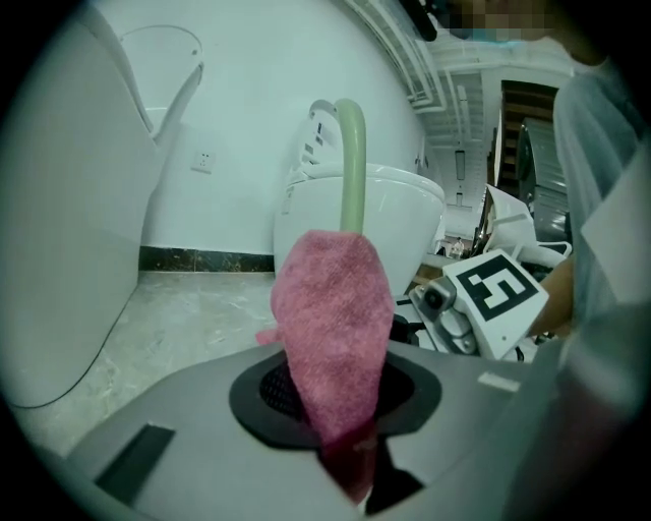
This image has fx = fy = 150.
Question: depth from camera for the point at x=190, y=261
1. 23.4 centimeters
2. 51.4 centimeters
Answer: 2

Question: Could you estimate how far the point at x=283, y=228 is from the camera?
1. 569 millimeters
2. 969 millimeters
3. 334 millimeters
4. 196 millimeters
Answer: 1

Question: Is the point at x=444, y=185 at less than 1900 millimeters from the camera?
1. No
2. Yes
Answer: 1

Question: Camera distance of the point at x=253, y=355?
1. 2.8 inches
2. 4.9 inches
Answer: 1

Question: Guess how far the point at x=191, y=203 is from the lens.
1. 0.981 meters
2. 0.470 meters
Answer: 2

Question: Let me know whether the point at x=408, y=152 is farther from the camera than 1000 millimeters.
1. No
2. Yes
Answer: 2

